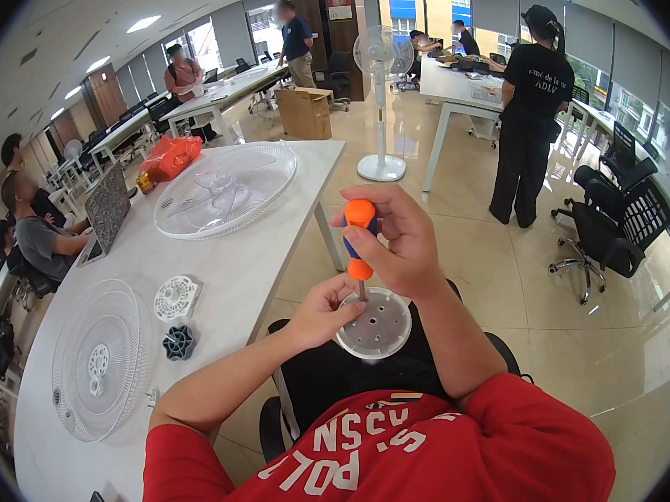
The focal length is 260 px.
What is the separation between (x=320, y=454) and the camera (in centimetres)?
24.8

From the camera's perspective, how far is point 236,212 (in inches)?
25.31

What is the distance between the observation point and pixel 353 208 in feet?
0.716

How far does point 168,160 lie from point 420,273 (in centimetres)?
109.9

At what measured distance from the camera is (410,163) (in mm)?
2052

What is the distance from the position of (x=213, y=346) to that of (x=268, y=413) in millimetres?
236

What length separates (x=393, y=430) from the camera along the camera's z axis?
0.265 metres

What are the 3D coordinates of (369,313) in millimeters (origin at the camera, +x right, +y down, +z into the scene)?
(49, 88, 356)

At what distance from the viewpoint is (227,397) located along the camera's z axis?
11.38 inches

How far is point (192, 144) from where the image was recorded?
37.22 inches

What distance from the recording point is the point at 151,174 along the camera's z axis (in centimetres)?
88.3

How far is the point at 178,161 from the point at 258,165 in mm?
442

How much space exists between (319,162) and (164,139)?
931mm

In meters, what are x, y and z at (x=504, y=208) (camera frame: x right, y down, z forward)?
(1.223, -0.312, 1.554)

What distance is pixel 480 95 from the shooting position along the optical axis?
1.409 m

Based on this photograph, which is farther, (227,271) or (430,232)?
(227,271)

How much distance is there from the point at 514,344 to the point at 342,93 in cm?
421.2

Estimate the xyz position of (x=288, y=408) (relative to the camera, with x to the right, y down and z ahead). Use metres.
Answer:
(-0.108, 0.362, 0.507)

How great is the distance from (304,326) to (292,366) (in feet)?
0.968
